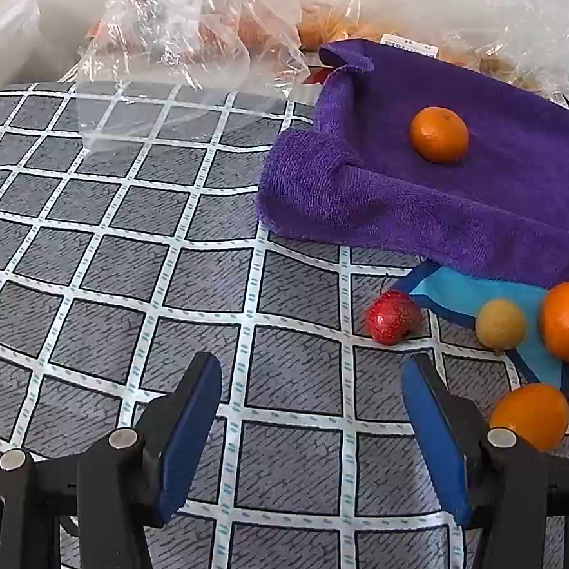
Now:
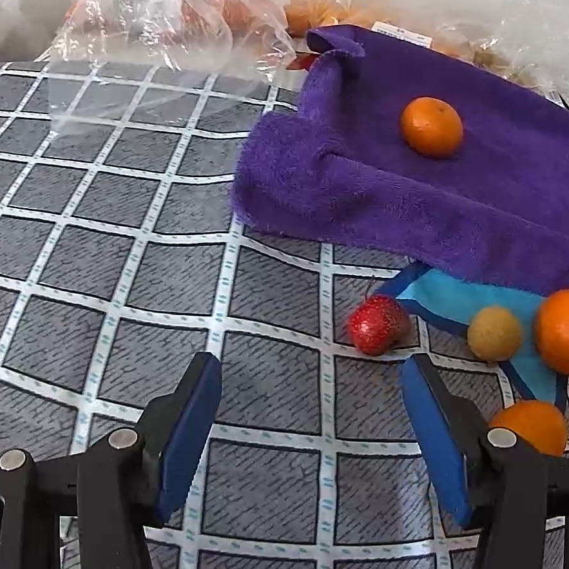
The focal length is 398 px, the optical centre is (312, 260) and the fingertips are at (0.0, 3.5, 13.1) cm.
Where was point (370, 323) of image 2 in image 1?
[385, 315]
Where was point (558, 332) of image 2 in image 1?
[560, 322]
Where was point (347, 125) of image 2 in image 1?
[359, 137]
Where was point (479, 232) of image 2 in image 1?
[486, 232]
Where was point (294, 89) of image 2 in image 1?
[309, 103]
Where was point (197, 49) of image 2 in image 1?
[216, 68]
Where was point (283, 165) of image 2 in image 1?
[302, 176]
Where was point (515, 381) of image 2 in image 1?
[521, 368]
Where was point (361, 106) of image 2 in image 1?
[371, 119]
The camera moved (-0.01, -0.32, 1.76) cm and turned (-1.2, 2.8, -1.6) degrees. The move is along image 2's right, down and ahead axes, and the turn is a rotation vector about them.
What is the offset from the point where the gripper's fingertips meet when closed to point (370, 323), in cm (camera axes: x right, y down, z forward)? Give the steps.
Match in image 1: (385, 315)
Lens distortion: small
Without the rotation = (385, 315) rotated by (1.2, -2.8, 1.6) degrees = (363, 308)
Disparity in y = 308 - 323 = -15 px
Pixels from centre = 308 - 260 = 48 px
Depth = (focal length · move down - pixels from centre · move ahead) / disparity = (398 · (-0.32) - 48 · 1.76) / (-15) = (-127.36 - 84.48) / (-15) = -211.84 / (-15) = 14.1 cm
Right of the camera = (x - centre x) · depth / focal length = (370 - 312) · 14.1 / 398 = 2.1 cm
Down from the camera = (y - centre y) · depth / focal length = (323 - 260) · 14.1 / 398 = 2.2 cm
From the fingertips = (right, down, depth) - fingertips = (2.1, 2.2, 14.1) - (0.0, 3.5, 13.1) = (2.1, -1.3, 1.0) cm
Is that point where the fingertips would close? maybe
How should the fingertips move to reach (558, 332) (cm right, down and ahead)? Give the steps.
Match in image 1: (560, 322)
Lens distortion: noticeable, but triangulation still works here
Without the rotation = (560, 322) rotated by (1.2, -2.8, 1.6) degrees = (531, 318)
Disparity in x = 531 - 558 = -27 px
Pixels from centre = 531 - 312 = 219 px
Depth = (focal length · move right - pixels from centre · move ahead) / disparity = (398 · (-0.01) - 219 · 1.76) / (-27) = (-3.98 - 385.44) / (-27) = -389.42 / (-27) = 14.4 cm
Right of the camera ≈ 10.5 cm
Down from the camera ≈ 3.0 cm
From the fingertips = (right, down, depth) - fingertips = (10.5, 3.0, 14.4) - (0.0, 3.5, 13.1) = (10.5, -0.5, 1.3) cm
Is that point where the fingertips would close? no
